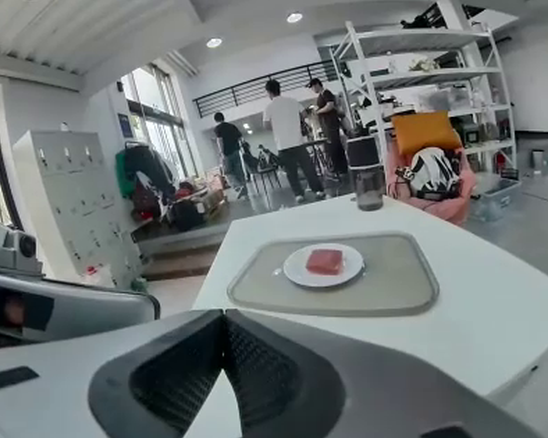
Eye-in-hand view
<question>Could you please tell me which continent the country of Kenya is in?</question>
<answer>Kenya is in Africa.</answer>
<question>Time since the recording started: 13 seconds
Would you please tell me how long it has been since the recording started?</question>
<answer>It has been 13 seconds since the recording started.</answer>
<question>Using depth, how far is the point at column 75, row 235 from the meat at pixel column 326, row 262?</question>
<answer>211 cm</answer>
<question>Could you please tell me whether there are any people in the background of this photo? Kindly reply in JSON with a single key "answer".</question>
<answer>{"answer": "yes"}</answer>
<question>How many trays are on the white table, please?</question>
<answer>One tray</answer>
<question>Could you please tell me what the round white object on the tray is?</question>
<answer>A plate</answer>
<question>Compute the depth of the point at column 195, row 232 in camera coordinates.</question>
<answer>260 cm</answer>
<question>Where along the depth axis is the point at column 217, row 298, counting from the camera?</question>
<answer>39 cm</answer>
